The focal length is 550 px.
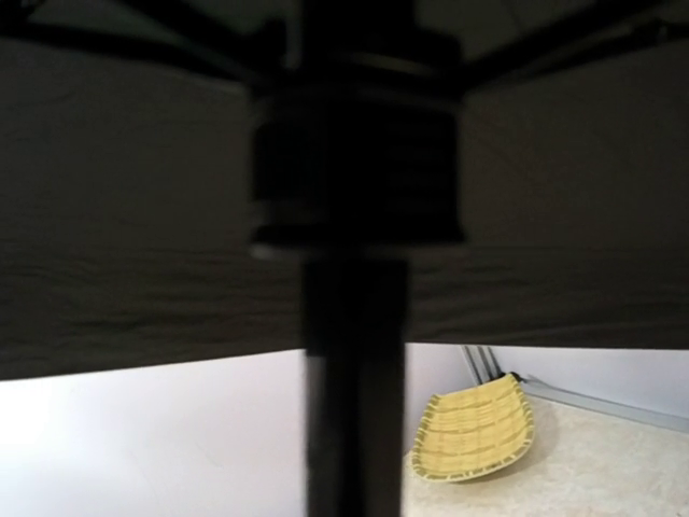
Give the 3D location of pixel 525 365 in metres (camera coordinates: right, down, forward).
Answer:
(0.292, 0.167, 0.825)

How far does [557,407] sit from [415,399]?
0.232 m

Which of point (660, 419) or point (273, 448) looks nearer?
point (660, 419)

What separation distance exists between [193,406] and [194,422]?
2.2 centimetres

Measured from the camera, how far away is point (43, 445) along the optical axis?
1.915 ft

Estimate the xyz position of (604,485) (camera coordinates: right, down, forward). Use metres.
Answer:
(0.297, 0.253, 0.552)

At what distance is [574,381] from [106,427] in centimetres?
63.4

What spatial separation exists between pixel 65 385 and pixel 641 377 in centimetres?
70.5

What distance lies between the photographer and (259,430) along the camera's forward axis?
733 mm

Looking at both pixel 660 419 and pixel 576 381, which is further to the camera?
pixel 576 381

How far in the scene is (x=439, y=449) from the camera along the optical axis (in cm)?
72.8

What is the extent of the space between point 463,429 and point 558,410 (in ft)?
0.443

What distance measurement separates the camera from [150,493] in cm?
65.3

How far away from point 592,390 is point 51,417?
0.706 meters

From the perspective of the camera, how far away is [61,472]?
59.4cm

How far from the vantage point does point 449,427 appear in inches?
30.01

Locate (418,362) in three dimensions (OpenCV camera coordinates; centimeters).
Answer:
(12.8, 16.7, 87.2)

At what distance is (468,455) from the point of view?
0.702 metres

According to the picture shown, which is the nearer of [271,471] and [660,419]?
[660,419]

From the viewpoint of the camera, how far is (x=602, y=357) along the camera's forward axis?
0.678 meters

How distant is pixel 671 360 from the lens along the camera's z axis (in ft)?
1.911
